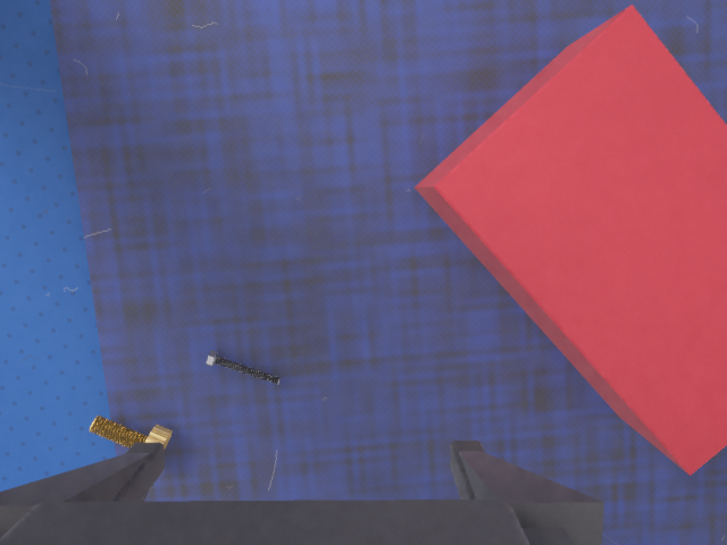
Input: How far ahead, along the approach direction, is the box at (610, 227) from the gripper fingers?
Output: ~0.045 m
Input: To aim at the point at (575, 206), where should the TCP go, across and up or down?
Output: Right by 0.086 m; up by 0.066 m
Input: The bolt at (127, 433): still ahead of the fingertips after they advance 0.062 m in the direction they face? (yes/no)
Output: Yes
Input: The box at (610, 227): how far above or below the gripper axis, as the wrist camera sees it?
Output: Up by 0.059 m
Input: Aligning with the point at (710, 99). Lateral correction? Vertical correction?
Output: Right by 0.162 m; up by 0.109 m
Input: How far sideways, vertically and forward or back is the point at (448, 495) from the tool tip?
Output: Right by 0.054 m; down by 0.068 m; forward by 0.099 m
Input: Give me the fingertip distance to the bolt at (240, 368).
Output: ~0.099 m
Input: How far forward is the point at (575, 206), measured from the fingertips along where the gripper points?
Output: ~0.044 m
